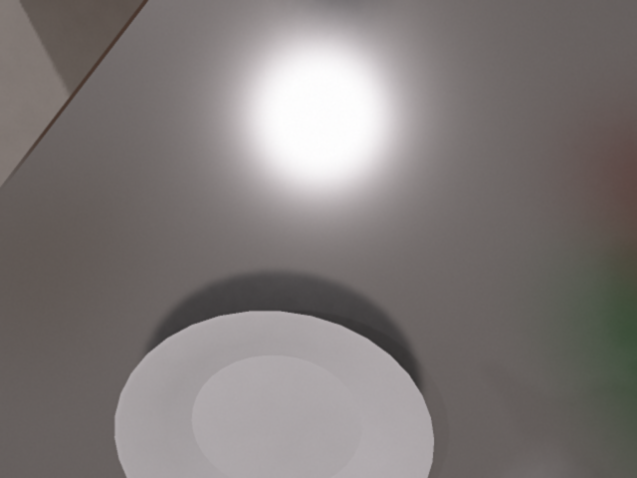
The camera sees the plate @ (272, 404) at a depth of 30.7 centimeters.
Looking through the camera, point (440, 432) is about 31.6 centimeters away.
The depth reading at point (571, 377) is 29.9 centimeters.
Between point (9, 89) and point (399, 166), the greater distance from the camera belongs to point (9, 89).
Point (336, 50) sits 23.9 centimeters from the camera.
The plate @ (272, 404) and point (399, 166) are 14.6 centimeters apart.
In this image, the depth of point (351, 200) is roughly 26.5 centimeters.
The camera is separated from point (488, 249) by 27.2 centimeters.
